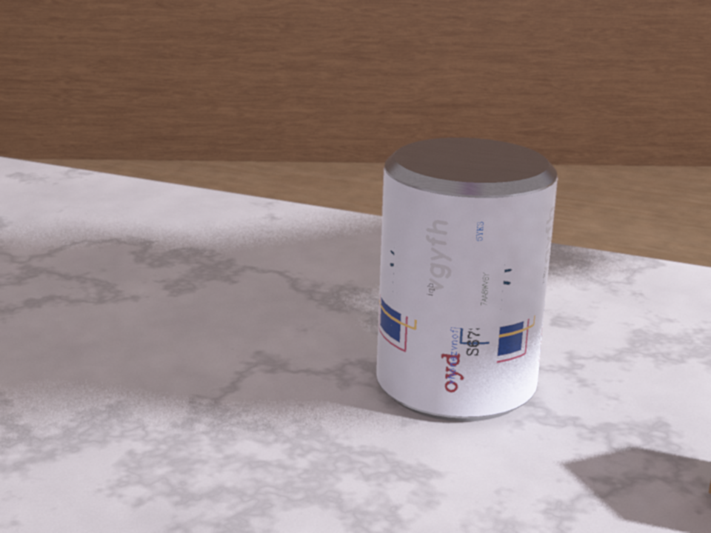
Would you say pixel (649, 526) sits under 23cm away from the camera?
No

Can you tell how far pixel (466, 293) is from the camera?
46.3cm

Which is farther away in this picture, the can at pixel (464, 276) or pixel (610, 55)?
Pixel (610, 55)

Which is farther from the spot the photo was taken from, pixel (341, 172) or pixel (295, 429)?
Pixel (341, 172)

Can you tell how far pixel (410, 255) is from the camera?
46.8cm

For this image, determine the depth of pixel (535, 112).
385.1cm

Estimate how far pixel (466, 293) lies from the can at pixel (464, 276) in the physical scene.
0.8cm

